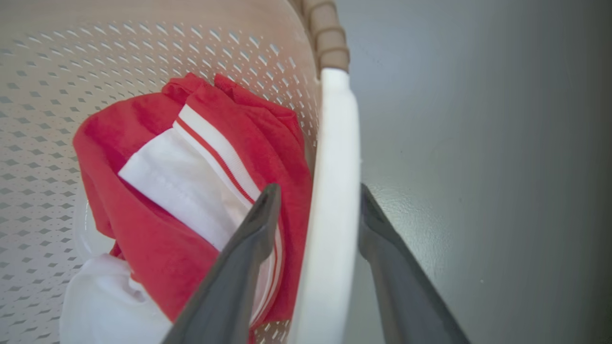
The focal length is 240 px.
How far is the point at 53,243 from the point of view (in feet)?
0.696

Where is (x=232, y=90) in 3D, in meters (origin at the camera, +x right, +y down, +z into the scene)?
(-0.061, -0.068, 0.199)

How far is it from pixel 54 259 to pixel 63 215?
4.3 centimetres

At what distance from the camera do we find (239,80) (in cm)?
19.9

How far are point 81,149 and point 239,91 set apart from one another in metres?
0.121

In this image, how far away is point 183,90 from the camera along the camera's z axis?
0.194m

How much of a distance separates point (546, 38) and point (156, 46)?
1.210 ft

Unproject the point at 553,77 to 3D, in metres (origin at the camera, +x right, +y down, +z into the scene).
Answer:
(0.233, -0.088, 0.205)

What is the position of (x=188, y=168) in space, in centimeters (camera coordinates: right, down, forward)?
(-8.4, -0.2, 17.0)

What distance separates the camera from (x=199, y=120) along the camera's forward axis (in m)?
0.173

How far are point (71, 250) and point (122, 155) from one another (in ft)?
0.470

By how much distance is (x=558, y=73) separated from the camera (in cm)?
20.0

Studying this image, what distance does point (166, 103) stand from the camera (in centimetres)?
18.6

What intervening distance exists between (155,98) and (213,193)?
9.3 cm

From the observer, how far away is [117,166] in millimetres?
162

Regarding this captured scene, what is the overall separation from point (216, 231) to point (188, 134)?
7.4 centimetres

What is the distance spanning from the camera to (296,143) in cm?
18.9

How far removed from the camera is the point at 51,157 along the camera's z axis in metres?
0.212
